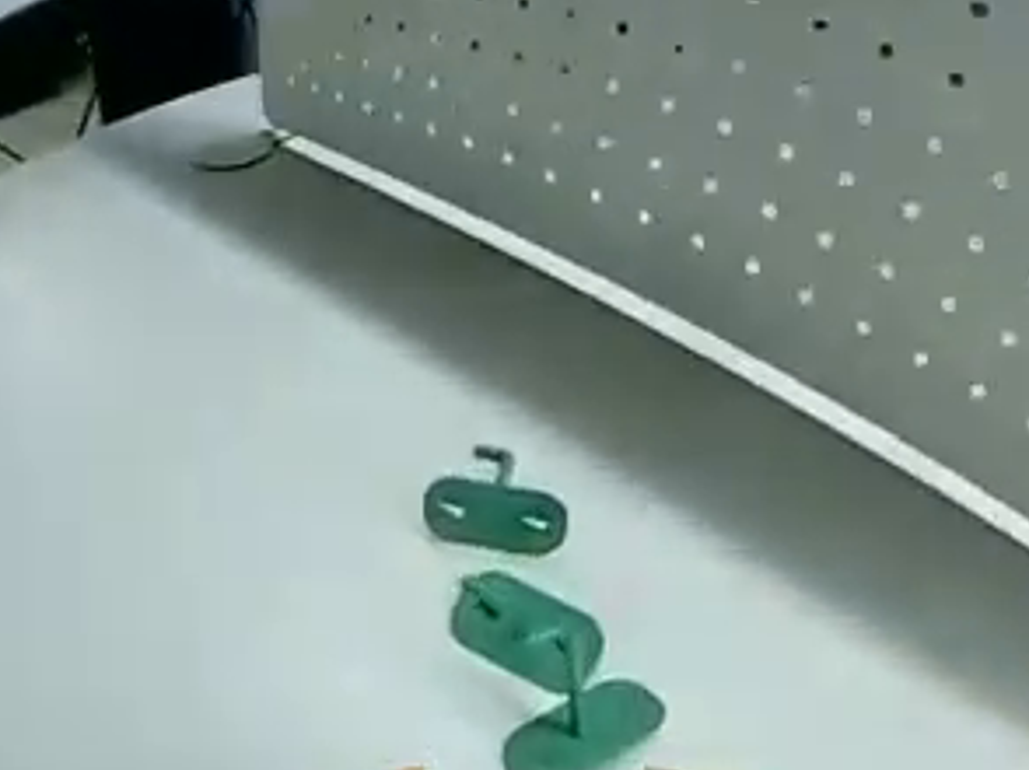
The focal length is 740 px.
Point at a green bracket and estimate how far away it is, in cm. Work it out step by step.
Pixel: (505, 516)
Endpoints: (454, 476), (538, 555)
Span in the image = sqrt((538 - 454)^2 + (555 - 476)^2) = 115 px
True span: about 3.6 cm
Distance = focal length * true span / span in the image = 740 * 3.6 / 115 = 23.2 cm
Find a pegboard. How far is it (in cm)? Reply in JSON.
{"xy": [1020, 8], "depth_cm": 16.2}
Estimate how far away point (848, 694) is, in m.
0.203
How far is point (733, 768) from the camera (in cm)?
18.6
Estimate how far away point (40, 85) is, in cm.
267.5
